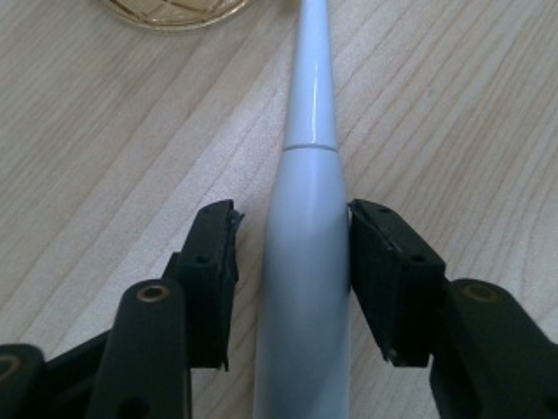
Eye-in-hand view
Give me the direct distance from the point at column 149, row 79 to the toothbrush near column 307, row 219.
~7.3 centimeters
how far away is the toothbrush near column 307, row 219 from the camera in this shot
~8.8 centimeters
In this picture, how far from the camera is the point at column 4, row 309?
~11.1 centimeters
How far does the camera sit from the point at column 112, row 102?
~11.9 centimeters
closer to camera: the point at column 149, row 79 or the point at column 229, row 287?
the point at column 229, row 287
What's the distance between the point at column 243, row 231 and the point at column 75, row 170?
~5.7 centimeters
